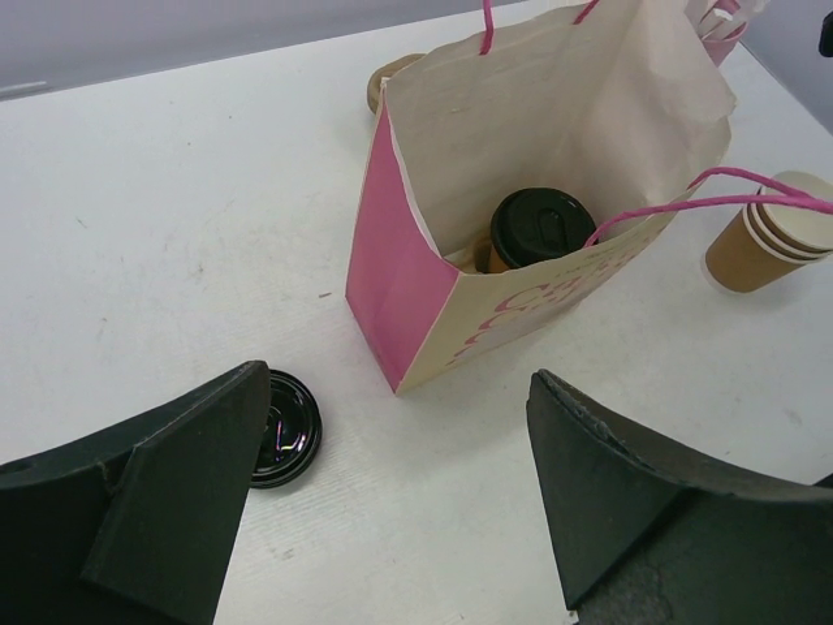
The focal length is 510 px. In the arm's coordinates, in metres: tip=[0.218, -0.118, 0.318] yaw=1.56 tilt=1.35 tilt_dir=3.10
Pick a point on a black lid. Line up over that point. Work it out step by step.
Black lid: pixel (539, 224)
Spot straight below the gripper: (369, 502)
Offset right in the image ≈ 0.125 m
Offset up in the image ≈ 0.202 m
Image right, in the arm's axes = (cos(yaw), sin(yaw)) = (cos(1.56), sin(1.56)) = (0.011, 1.000)
Image up, in the arm's axes = (-sin(yaw), cos(yaw)) = (-1.000, 0.011)
Move = offset right × image right + offset up × image up = 0.125 × (0.011, 1.000) + 0.202 × (-1.000, 0.011) = (-0.201, 0.127) m
Target = tip + move = (0.218, -0.118) + (-0.201, 0.127) = (0.017, 0.009) m
Length of the move = √((-0.201)² + 0.127²) = 0.238 m
Lined up to begin with (within 0.02 m)? 0.238 ≥ 0.02, so no
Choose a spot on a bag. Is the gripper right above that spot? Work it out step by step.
Bag: pixel (605, 110)
Spot straight below the gripper: (369, 502)
Offset right in the image ≈ 0.157 m
Offset up in the image ≈ 0.257 m
Image right, in the arm's axes = (cos(yaw), sin(yaw)) = (cos(1.56), sin(1.56)) = (0.011, 1.000)
Image up, in the arm's axes = (-sin(yaw), cos(yaw)) = (-1.000, 0.011)
Move = offset right × image right + offset up × image up = 0.157 × (0.011, 1.000) + 0.257 × (-1.000, 0.011) = (-0.255, 0.160) m
Target = tip + move = (0.218, -0.118) + (-0.255, 0.160) = (-0.037, 0.042) m
Length of the move = √((-0.255)² + 0.160²) = 0.301 m
Lined up (within 0.02 m)? 0.301 ≥ 0.02, so no
